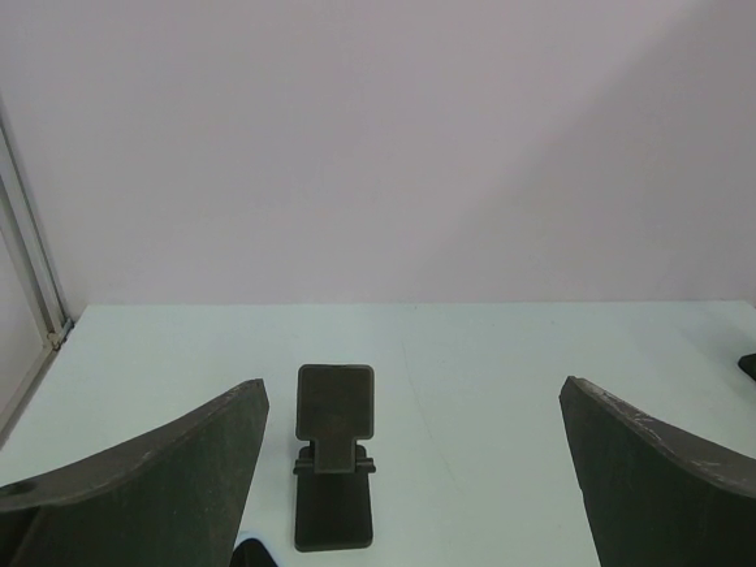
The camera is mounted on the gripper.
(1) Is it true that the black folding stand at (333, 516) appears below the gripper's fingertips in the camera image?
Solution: yes
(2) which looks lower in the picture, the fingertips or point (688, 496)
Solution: point (688, 496)
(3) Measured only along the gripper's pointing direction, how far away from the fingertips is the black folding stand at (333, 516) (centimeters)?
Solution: 7.4 centimeters
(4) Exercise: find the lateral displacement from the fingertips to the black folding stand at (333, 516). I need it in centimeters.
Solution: left by 7.8 centimeters
